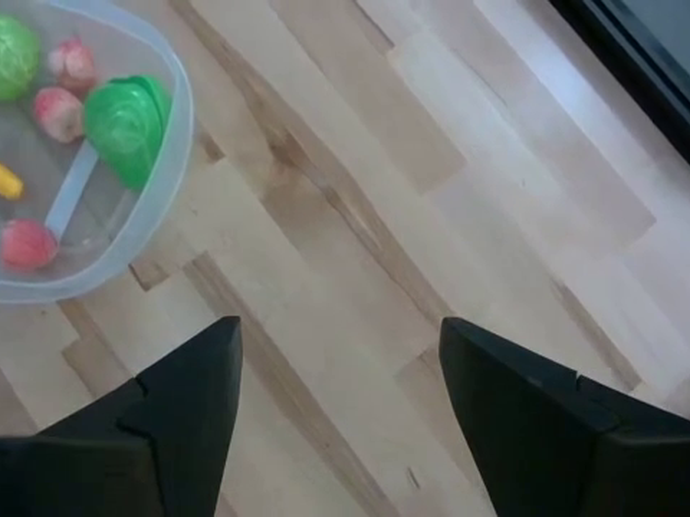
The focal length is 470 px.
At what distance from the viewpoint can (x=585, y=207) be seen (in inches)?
13.33

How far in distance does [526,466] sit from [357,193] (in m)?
0.247

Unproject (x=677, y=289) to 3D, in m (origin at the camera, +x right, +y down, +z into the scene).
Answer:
(0.228, 0.021, 0.338)

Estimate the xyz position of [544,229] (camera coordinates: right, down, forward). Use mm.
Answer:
(134, -20, 330)

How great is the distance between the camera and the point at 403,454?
283 mm

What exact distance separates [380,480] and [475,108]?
255mm

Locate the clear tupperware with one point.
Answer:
[147, 173]

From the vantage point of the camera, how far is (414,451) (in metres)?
0.284

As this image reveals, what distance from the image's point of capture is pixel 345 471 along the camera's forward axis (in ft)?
0.901

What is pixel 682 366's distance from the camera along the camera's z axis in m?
0.326

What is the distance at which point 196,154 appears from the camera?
298 millimetres

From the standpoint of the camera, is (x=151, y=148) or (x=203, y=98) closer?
(x=151, y=148)

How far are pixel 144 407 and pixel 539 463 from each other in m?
0.059

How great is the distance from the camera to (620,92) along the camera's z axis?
365 mm

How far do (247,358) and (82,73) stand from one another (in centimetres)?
20.9

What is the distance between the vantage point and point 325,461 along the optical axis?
274 millimetres

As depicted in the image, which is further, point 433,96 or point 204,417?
point 433,96

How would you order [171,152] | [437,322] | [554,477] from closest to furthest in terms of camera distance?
[554,477], [171,152], [437,322]
